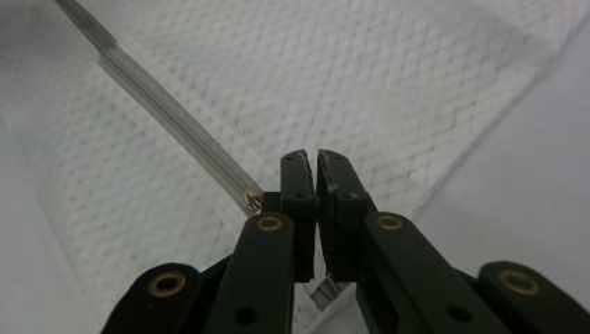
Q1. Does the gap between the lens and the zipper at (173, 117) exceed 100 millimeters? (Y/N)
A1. Y.

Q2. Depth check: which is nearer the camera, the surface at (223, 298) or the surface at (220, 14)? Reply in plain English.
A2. The surface at (223, 298), it seems.

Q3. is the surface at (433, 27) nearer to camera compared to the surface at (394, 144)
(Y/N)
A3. N.

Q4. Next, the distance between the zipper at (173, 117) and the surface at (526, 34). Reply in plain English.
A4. Roughly 172 millimeters in a straight line.

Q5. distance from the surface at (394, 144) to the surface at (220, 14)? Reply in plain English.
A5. Just about 131 millimeters.

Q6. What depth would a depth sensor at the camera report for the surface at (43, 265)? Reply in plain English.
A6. Depth: 153 millimeters.

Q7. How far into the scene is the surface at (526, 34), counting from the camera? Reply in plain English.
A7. Maybe 134 millimeters.

